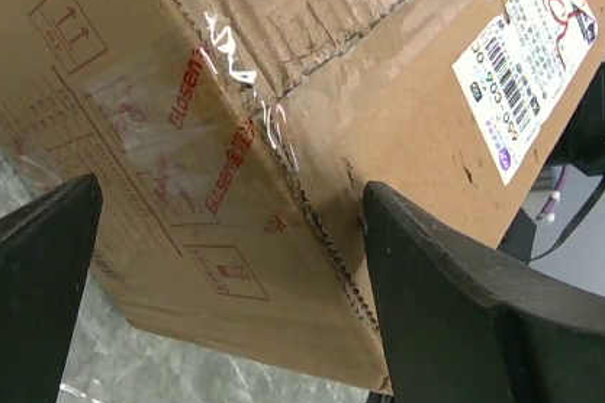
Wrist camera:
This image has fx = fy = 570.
Input: teleop check: sideways distance from claw to the white printed shipping label?
Output: Right by 10.8 centimeters
Input: Tell me whether the jaws would still fall short of the white printed shipping label once pushed 10 centimeters along their axis. Write 1 for yes and 0 for no.
Output: 0
